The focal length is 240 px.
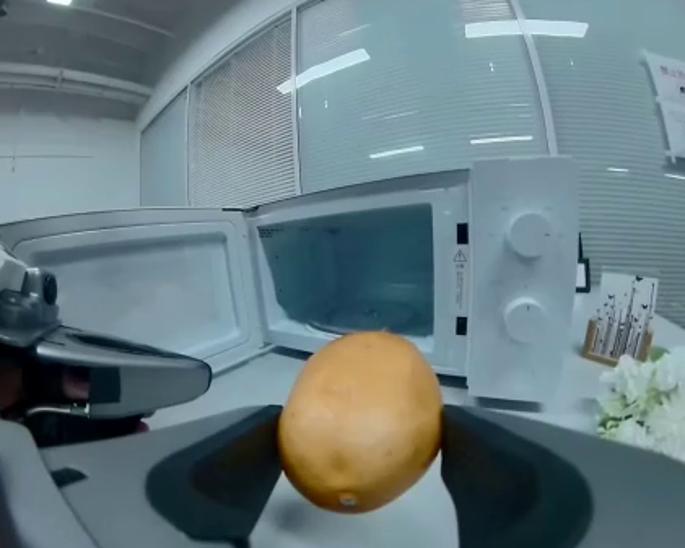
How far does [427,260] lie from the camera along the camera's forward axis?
0.523m

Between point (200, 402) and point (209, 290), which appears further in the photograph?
point (209, 290)

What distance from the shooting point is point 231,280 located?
36.9cm

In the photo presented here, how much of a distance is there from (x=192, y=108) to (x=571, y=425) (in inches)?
96.34

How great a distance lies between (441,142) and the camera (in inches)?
32.84

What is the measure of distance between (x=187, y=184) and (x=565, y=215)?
6.988ft

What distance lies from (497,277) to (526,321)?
0.048m

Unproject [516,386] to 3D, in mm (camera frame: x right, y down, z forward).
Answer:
(177, 114, 201)

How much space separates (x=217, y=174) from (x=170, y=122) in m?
1.007

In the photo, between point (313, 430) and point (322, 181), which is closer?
point (313, 430)

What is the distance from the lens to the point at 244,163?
1.345m

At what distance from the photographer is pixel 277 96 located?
3.849 feet

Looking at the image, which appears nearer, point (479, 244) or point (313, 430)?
point (313, 430)

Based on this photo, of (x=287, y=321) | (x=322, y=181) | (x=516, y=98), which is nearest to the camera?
(x=287, y=321)

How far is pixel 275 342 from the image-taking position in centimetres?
41.2

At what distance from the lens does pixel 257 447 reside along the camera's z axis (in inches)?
2.65

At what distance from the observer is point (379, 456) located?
0.208 feet

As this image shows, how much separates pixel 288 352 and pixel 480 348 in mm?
323

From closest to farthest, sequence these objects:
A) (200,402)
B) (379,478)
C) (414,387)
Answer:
1. (379,478)
2. (414,387)
3. (200,402)

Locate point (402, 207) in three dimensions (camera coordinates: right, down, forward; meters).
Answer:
(0.069, -0.078, 0.274)

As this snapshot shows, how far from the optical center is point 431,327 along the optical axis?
352 mm

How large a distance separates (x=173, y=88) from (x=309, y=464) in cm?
278.6

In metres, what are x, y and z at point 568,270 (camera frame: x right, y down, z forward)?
(0.197, -0.006, 0.166)
